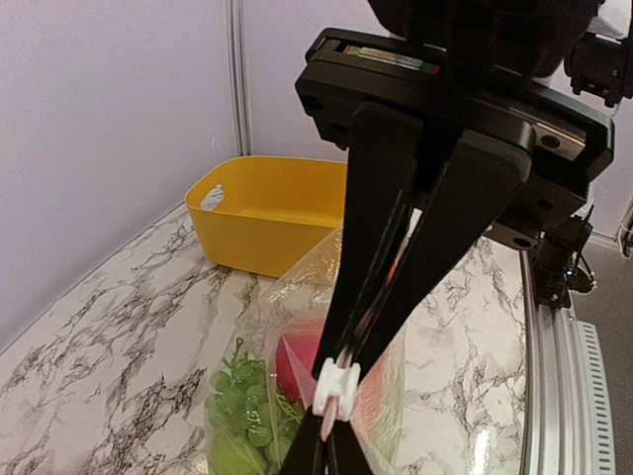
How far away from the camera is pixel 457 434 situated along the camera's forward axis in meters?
0.30

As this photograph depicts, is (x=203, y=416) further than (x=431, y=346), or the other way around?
(x=431, y=346)

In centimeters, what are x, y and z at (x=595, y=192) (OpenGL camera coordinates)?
(62.2, 11.8, -57.9)

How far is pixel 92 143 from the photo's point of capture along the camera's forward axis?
1.574ft

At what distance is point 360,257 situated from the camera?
0.09m

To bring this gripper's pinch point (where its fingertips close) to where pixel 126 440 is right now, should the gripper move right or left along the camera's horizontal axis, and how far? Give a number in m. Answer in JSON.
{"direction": "left", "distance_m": 0.220}

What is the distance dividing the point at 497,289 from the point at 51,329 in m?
0.72

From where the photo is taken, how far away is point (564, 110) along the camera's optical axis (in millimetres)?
72

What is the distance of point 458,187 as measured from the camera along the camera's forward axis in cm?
7.7

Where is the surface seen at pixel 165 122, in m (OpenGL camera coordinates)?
(-0.335, 0.260, -0.627)

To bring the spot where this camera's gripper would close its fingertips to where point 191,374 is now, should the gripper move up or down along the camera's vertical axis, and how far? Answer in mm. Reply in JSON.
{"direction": "down", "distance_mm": 105}

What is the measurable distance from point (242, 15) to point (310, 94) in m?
0.84

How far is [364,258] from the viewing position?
8.7 cm

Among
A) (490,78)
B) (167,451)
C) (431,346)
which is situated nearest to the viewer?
(490,78)

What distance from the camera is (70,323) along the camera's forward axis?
0.41m

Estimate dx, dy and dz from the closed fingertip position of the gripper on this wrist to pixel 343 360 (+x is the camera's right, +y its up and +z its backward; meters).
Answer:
(0.005, 0.021, 0.004)

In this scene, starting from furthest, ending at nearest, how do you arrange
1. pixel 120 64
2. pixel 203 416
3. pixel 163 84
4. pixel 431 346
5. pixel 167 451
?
pixel 163 84, pixel 120 64, pixel 431 346, pixel 203 416, pixel 167 451

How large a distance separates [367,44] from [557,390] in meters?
0.45

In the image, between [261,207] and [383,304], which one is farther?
[261,207]

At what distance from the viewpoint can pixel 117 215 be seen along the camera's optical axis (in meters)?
0.57

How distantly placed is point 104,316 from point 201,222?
21.6cm

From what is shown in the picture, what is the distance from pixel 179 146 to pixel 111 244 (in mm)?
266

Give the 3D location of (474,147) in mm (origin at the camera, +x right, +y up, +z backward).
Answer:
(37, 24, -74)

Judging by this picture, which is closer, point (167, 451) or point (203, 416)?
point (167, 451)

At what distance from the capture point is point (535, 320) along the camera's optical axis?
1.409ft

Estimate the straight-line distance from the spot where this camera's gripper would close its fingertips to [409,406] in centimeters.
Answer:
29.2
